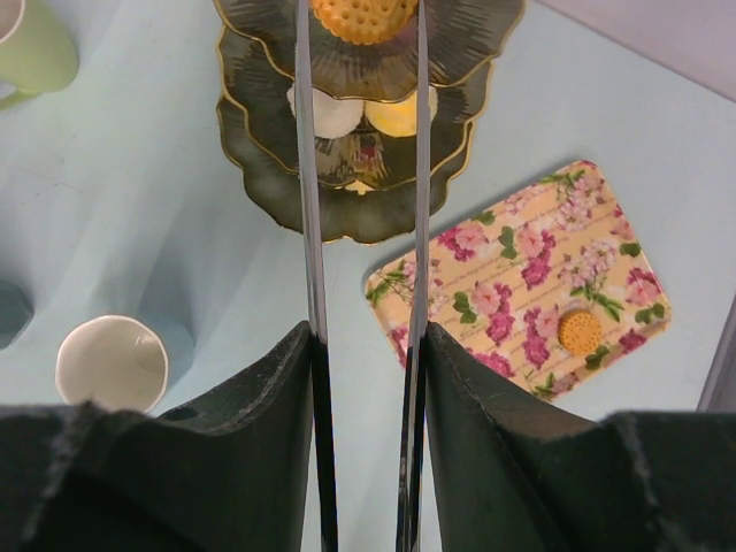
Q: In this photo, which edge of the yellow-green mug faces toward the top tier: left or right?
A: right
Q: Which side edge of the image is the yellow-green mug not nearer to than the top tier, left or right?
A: right
